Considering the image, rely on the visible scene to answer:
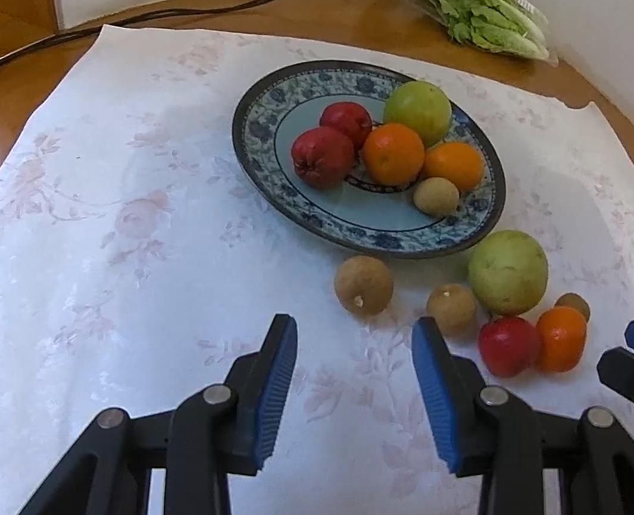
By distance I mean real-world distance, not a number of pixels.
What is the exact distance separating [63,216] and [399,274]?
7.32 inches

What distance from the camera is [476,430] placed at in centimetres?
6.8

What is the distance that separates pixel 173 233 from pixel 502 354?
0.166 metres

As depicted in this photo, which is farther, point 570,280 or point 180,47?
point 180,47

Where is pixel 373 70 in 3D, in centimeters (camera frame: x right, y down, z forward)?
(4.2, -14.5, 25.6)

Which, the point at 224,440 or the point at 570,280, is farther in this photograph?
the point at 570,280

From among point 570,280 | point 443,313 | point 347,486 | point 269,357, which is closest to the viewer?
point 269,357

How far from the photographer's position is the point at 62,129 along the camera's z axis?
19.7cm

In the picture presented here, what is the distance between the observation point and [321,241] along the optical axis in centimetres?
18.7

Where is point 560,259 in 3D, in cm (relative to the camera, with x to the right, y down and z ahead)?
(16.7, 0.4, 21.3)

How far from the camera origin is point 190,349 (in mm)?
148

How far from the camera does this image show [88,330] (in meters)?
0.141

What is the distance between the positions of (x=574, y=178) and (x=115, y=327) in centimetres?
35.9

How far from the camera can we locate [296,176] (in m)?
0.201

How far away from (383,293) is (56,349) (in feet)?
0.501

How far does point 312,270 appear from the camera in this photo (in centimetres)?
17.8

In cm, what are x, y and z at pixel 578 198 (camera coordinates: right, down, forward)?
(22.2, -4.8, 25.1)

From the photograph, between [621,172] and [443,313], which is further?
[621,172]

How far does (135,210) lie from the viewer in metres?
0.177

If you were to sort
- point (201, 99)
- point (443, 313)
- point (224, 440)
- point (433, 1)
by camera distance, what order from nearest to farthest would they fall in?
point (224, 440), point (443, 313), point (201, 99), point (433, 1)

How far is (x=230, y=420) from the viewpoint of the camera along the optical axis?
0.252ft

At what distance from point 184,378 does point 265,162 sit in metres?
0.121

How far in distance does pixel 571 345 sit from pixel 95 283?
0.233 metres
